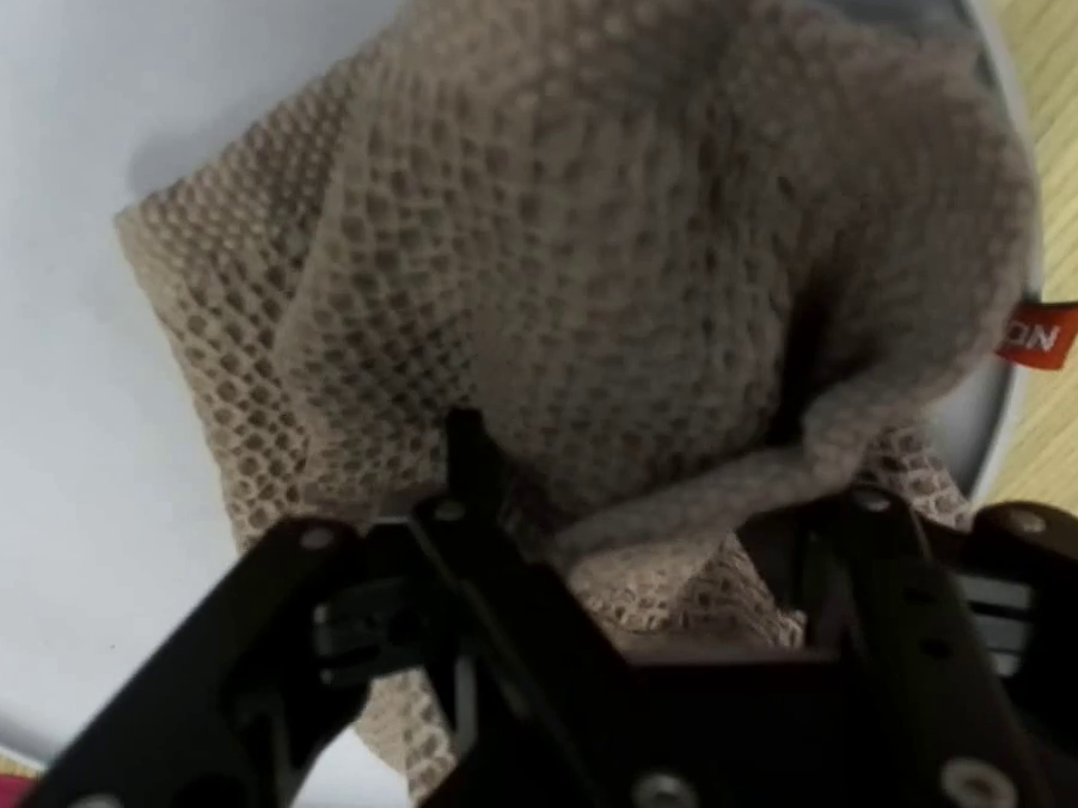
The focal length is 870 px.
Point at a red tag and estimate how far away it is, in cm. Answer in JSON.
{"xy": [1042, 335], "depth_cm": 15.2}
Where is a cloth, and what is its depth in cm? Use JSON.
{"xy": [608, 248], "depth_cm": 12.5}
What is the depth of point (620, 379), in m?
0.13
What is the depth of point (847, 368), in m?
0.13
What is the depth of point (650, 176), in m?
0.12
